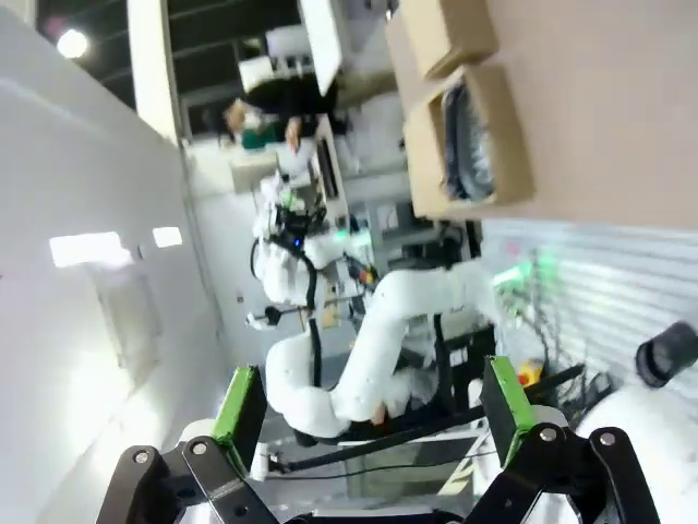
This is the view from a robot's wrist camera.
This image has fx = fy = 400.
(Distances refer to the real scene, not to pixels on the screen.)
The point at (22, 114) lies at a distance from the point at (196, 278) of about 13ft.
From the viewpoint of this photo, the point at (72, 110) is 8ft away.
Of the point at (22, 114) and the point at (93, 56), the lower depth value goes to the point at (22, 114).
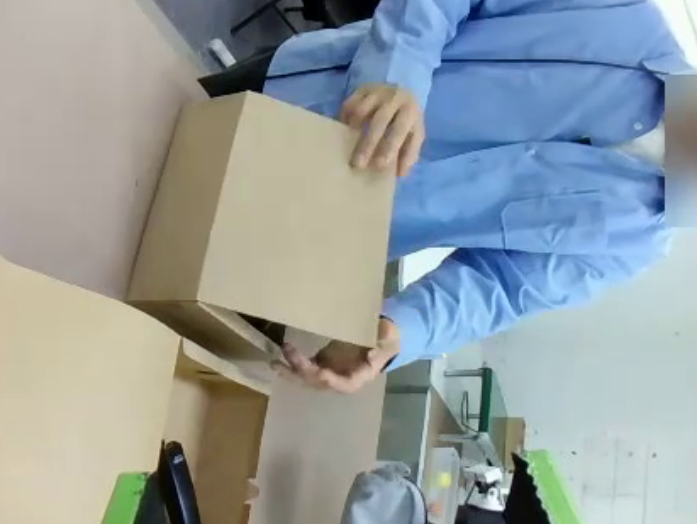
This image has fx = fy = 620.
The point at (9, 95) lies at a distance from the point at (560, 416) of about 11ft.
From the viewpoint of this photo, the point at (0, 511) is 1ft away.
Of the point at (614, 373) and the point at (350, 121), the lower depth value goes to the point at (350, 121).
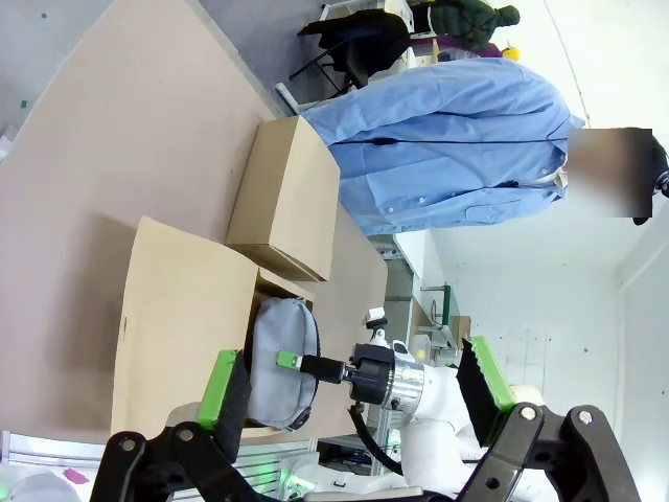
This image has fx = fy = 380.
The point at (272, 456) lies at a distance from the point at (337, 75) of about 8ft.
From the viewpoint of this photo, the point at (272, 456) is 3ft away.
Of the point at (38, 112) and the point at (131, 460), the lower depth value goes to the point at (131, 460).
